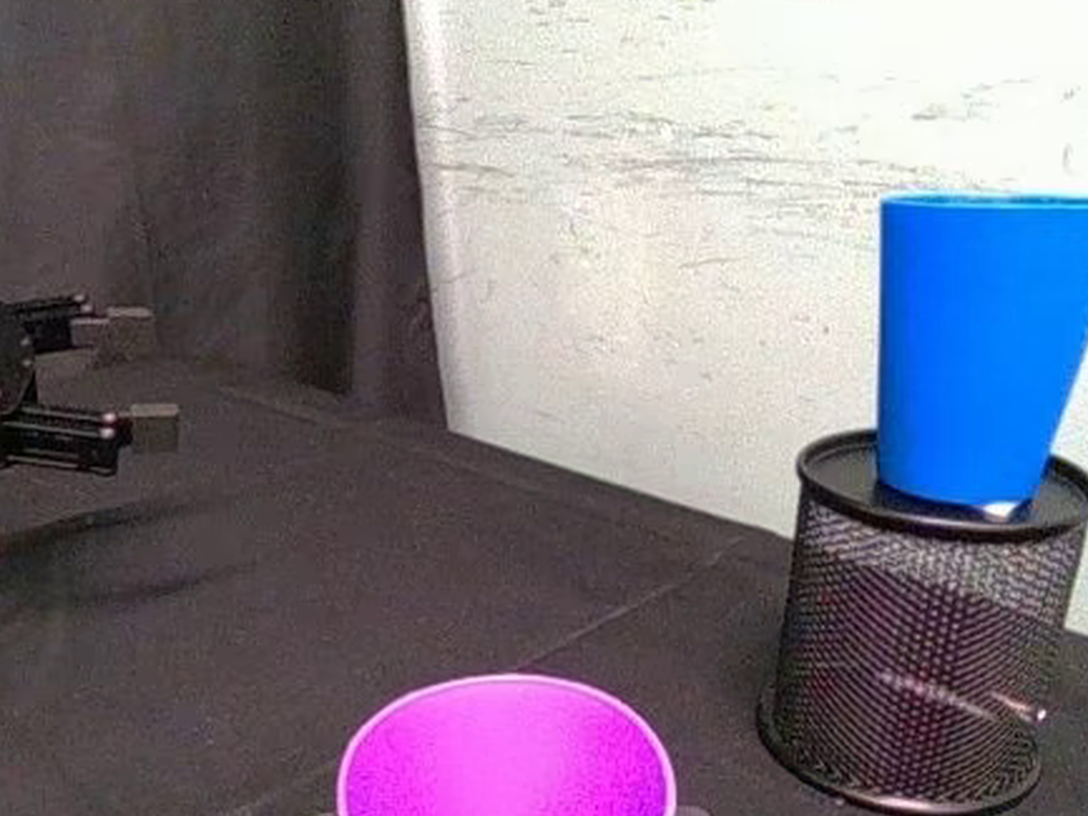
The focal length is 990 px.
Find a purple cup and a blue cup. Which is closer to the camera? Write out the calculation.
Purple cup: at (506, 802), depth ≈ 17.5 cm
Blue cup: at (998, 279), depth ≈ 24.8 cm
Depths: 17.5 < 24.8
Answer: purple cup
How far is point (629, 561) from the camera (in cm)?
47.6
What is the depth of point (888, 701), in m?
0.287
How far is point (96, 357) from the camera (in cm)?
85.5
